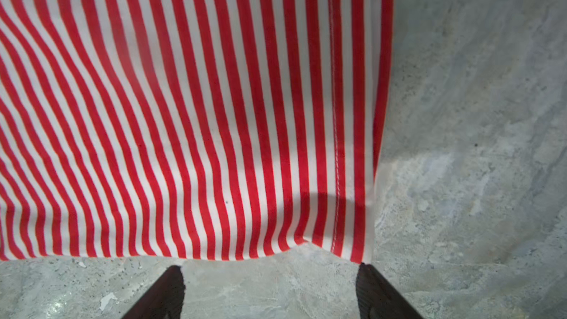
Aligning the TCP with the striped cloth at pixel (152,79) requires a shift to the left.
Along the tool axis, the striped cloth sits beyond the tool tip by 5.4 centimetres.
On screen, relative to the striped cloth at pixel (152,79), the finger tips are lower.
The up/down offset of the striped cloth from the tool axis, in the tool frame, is 6.1 centimetres up.
